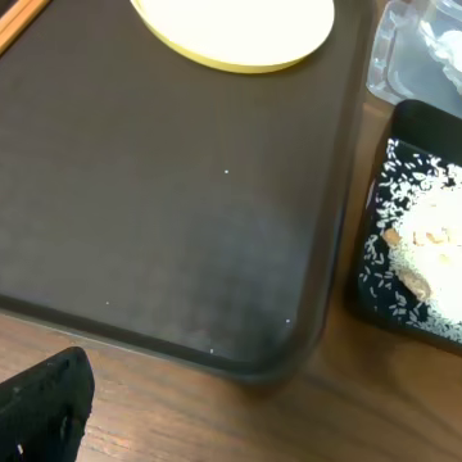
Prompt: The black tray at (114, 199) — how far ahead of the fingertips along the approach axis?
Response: The black tray at (114, 199) is 18.8 cm ahead.

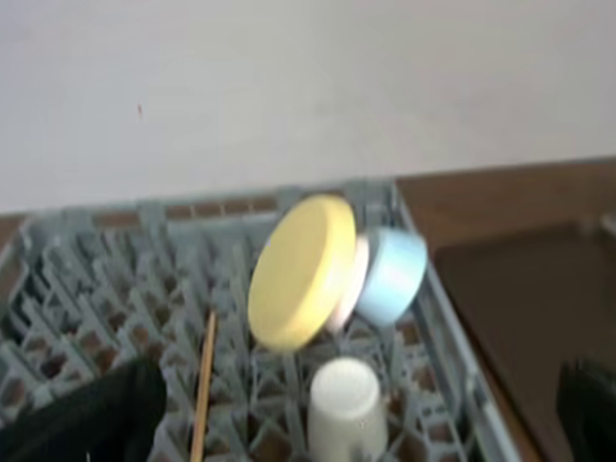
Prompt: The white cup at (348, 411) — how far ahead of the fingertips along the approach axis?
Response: The white cup at (348, 411) is 16.2 cm ahead.

